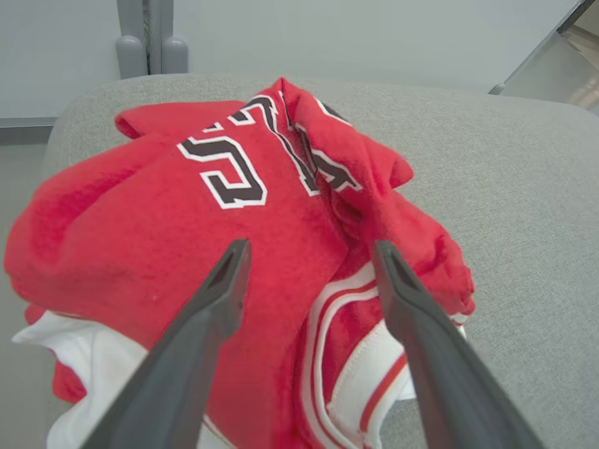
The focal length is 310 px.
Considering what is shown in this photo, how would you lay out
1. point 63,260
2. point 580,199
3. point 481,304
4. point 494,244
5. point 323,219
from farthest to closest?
point 580,199, point 494,244, point 481,304, point 323,219, point 63,260

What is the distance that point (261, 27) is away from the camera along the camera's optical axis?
0.532 metres

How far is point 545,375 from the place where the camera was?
0.731 ft

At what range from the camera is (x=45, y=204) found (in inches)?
4.70

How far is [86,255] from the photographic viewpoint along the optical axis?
113 millimetres

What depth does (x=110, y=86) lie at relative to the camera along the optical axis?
276mm

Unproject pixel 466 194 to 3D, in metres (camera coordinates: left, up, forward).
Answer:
(-0.164, 0.029, 0.299)

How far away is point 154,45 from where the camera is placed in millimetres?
490

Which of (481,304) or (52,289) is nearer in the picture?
(52,289)

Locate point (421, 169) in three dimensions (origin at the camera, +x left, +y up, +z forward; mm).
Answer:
(-120, 54, 300)

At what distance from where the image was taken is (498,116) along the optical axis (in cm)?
42.6

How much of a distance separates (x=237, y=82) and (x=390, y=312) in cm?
29.5

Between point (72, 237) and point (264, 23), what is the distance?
546 millimetres

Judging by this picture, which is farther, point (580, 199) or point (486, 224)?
point (580, 199)

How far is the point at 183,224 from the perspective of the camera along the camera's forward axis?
0.121 m

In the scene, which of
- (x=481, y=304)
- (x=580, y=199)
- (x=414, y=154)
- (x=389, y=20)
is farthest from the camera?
(x=389, y=20)

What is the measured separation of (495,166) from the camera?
0.345 m

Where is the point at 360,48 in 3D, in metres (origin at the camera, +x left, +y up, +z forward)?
(-0.128, 0.368, 0.635)

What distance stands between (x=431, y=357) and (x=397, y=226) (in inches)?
2.83

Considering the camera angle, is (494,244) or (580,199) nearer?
(494,244)

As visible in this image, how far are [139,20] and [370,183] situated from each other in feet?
1.694

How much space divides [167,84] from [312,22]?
393 millimetres

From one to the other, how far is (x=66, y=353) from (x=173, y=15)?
505mm
